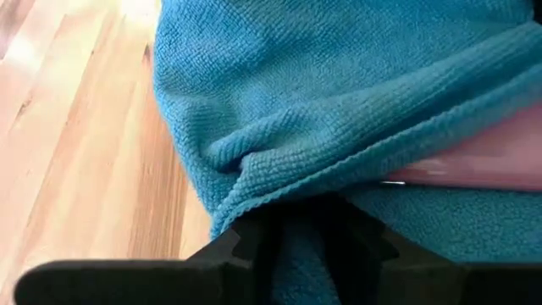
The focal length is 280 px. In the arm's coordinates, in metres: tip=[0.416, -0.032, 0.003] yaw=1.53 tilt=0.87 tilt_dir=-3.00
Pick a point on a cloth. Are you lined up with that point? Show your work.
Cloth: at (298, 240)
Spot straight below the gripper: (298, 203)
Error right in the picture ~ 0.001 m
Error up in the picture ~ -0.015 m
Picture right, in the arm's axes = (cos(yaw), sin(yaw)) = (cos(1.53), sin(1.53)) = (0.041, 0.999)
Picture up, in the arm's axes = (-sin(yaw), cos(yaw)) = (-0.999, 0.041)
Move = error right * picture right + error up * picture up = 0.001 * (0.041, 0.999) + (-0.015) * (-0.999, 0.041) = (0.015, 0.000) m
Target = tip + move = (0.416, -0.032) + (0.015, 0.000) = (0.431, -0.032) m
Distance to move = sqrt(0.015**2 + 0.000**2) = 0.015 m
Lined up (within 0.02 m)? 0.015 < 0.02, so yes
